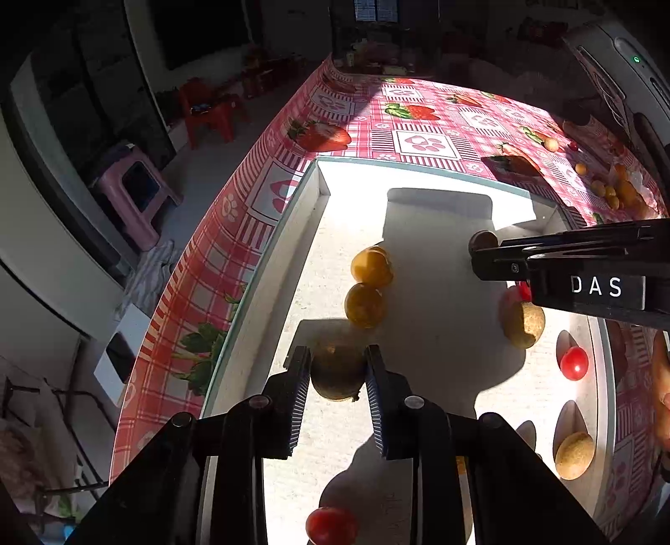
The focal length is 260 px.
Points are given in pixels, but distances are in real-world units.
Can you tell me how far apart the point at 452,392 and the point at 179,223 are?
130.5 cm

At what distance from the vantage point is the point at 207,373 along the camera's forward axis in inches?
4.76

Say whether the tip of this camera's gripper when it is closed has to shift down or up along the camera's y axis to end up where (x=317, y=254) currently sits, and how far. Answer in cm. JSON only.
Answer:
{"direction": "up", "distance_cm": 5.6}

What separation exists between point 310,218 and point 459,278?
0.374 feet

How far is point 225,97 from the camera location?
1387 millimetres

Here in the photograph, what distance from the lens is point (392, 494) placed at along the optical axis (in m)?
0.090

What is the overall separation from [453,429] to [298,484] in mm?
79

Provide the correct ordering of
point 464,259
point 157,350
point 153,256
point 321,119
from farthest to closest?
point 153,256
point 321,119
point 464,259
point 157,350

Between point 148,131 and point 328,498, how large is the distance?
1941mm

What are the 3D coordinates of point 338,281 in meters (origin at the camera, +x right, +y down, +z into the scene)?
(0.001, -0.003, 0.156)

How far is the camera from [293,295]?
0.152m

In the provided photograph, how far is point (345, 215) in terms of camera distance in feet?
0.616

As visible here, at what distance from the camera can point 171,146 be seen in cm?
137.1

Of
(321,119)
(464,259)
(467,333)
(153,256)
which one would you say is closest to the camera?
(467,333)

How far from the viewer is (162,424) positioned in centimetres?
9.1

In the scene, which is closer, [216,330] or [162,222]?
[216,330]

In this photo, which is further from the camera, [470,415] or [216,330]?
[216,330]

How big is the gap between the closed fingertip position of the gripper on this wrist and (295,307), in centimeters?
3.7

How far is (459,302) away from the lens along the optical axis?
143 millimetres

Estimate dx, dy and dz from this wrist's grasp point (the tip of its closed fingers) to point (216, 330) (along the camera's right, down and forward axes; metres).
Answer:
(-0.068, -0.010, 0.002)

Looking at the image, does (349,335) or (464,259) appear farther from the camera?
(464,259)

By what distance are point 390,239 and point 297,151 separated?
141mm

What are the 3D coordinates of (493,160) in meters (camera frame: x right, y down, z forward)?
(0.184, -0.148, 0.238)

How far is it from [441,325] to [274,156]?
0.635 feet

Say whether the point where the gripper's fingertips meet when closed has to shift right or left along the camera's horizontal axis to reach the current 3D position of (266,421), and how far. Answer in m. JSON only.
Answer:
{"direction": "left", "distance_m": 0.021}

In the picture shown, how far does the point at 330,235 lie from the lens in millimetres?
177

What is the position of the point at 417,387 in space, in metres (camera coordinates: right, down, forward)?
(0.040, 0.051, 0.119)
